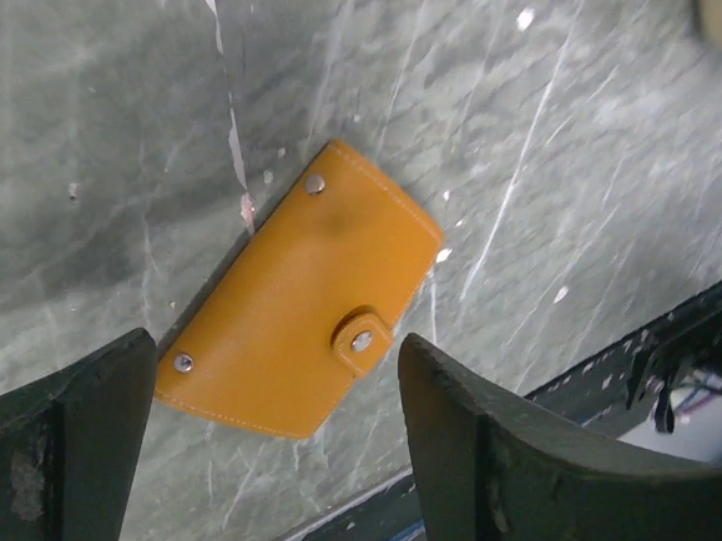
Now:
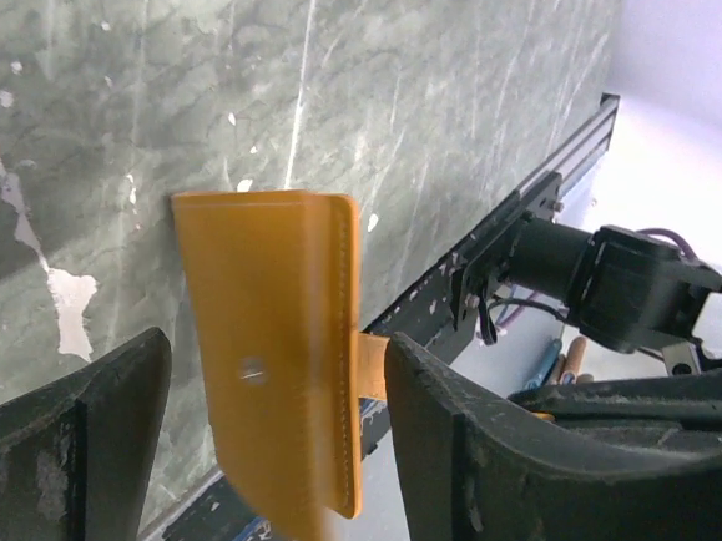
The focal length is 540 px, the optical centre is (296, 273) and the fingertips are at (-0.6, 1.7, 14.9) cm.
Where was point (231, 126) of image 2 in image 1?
[444, 202]
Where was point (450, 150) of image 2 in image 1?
[665, 228]
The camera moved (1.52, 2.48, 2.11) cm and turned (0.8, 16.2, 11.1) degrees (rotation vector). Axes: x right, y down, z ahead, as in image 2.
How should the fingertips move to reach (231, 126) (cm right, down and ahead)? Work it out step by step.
Match in image 1: (444, 202)
Lens distortion: small
Corrected for the turn = (444, 202) rotated by (-0.8, -16.2, -11.1) degrees = (274, 200)
Parallax in y = 200 − 126 = 74 px
Pixels from centre = 200 − 273 = -73 px
Depth = (focal length × move down − pixels from centre × move ahead) ÷ parallax = (540 × 2.48 − (-73) × 2.11) ÷ 74 = (1339.2 − (-154.03)) ÷ 74 = 1493.23 ÷ 74 = 20.2 cm
Right of the camera = (x − centre x) × depth ÷ focal length = (231 − 296) × 20.2 ÷ 540 = -2.4 cm
Down from the camera = (y − centre y) × depth ÷ focal length = (126 − 273) × 20.2 ÷ 540 = -5.5 cm
Offset = (right, down, depth) − fingertips = (-2.4, -5.5, 20.2) − (-0.6, 1.7, 14.9) = (-1.8, -7.2, 5.3) cm
Between the fingers? no
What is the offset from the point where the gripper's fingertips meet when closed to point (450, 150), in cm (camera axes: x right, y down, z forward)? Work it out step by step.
Match in image 1: (665, 228)
Lens distortion: small
Corrected for the turn = (665, 228) rotated by (-0.8, -16.2, -11.1) degrees = (461, 193)
Parallax in y = 193 − 150 = 43 px
Pixels from centre = 193 − 273 = -80 px
Depth = (focal length × move down − pixels from centre × move ahead) ÷ parallax = (540 × 2.48 − (-80) × 2.11) ÷ 43 = (1339.2 − (-168.8)) ÷ 43 = 1508 ÷ 43 = 35.1 cm
Right of the camera = (x − centre x) × depth ÷ focal length = (450 − 296) × 35.1 ÷ 540 = 10.0 cm
Down from the camera = (y − centre y) × depth ÷ focal length = (150 − 273) × 35.1 ÷ 540 = -8.0 cm
Offset = (right, down, depth) − fingertips = (10.0, -8.0, 35.1) − (-0.6, 1.7, 14.9) = (10.6, -9.7, 20.2) cm
Between the fingers? no
